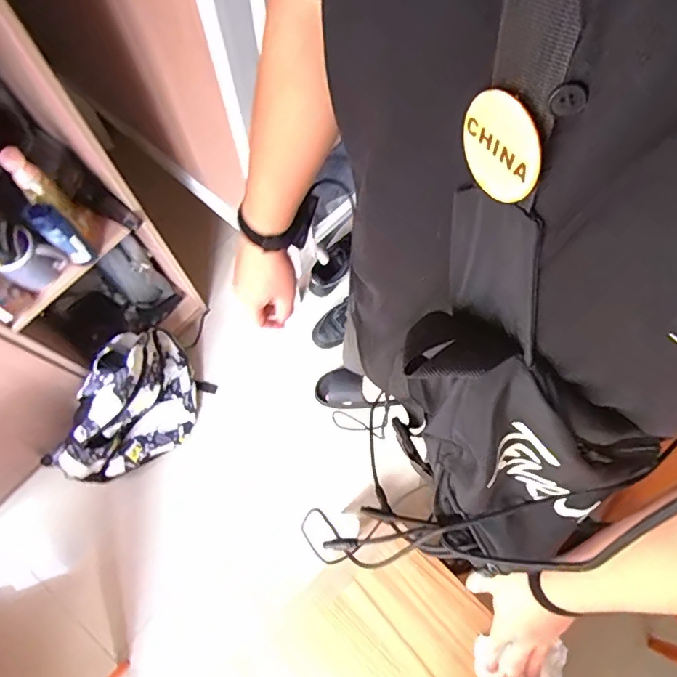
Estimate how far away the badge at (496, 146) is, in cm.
20.4
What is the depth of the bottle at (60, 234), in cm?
92.1
